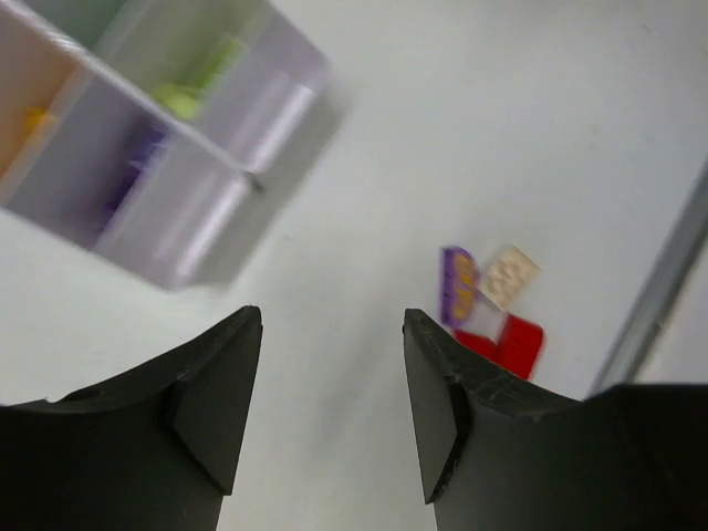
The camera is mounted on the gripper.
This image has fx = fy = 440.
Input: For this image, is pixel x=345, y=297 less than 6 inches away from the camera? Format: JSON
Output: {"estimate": false}
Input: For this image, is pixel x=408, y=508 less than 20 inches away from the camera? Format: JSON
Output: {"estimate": true}
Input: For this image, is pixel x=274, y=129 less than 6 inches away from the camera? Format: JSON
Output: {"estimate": false}
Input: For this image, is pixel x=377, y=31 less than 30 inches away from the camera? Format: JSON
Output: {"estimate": true}
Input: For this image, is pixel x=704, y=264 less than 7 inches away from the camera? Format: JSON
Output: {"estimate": false}
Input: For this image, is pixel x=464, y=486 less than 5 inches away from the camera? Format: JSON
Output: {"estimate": true}
